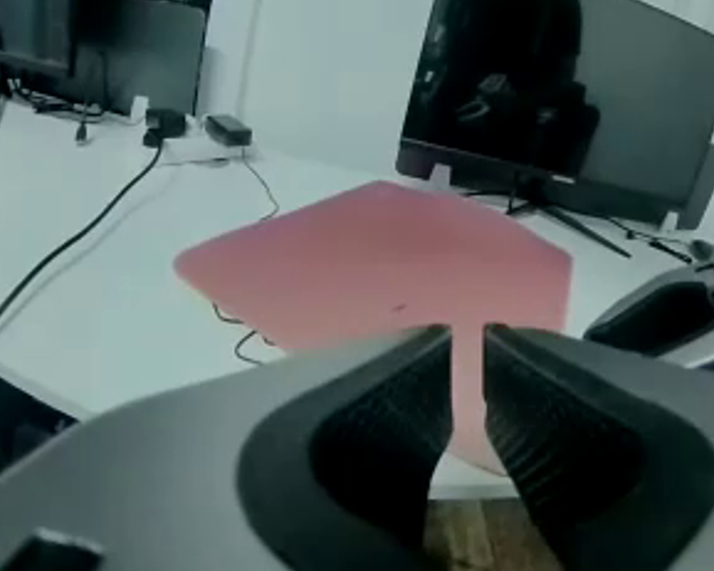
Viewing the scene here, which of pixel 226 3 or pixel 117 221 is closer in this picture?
pixel 117 221

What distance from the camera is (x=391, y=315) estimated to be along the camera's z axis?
0.41 m

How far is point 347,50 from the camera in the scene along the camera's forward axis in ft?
2.25

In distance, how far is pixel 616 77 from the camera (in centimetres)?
46.5

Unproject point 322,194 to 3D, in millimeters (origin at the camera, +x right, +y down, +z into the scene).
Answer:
(-62, -151, 637)

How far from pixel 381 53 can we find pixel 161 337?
658 millimetres

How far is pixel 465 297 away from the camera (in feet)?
1.48

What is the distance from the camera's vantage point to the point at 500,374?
10.4 cm

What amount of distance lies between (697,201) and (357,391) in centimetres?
104.0

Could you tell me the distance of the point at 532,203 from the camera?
2.323ft

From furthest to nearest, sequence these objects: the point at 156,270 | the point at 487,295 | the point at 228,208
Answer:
1. the point at 228,208
2. the point at 487,295
3. the point at 156,270

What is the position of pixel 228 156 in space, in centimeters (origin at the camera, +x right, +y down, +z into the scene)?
(-24.6, -22.3, 67.9)

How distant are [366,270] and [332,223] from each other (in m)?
0.12

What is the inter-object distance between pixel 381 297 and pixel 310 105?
534 millimetres

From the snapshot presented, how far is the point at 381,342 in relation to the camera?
105mm

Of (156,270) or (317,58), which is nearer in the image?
(156,270)

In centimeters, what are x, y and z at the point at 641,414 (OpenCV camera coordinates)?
(4.5, 2.6, 5.5)

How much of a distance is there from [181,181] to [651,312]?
62.6 cm

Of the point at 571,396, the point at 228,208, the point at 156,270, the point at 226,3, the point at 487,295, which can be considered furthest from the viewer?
the point at 226,3

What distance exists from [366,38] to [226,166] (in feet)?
1.27

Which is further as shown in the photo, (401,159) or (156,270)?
(401,159)

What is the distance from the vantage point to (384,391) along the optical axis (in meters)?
0.09

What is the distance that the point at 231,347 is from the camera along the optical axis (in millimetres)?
351
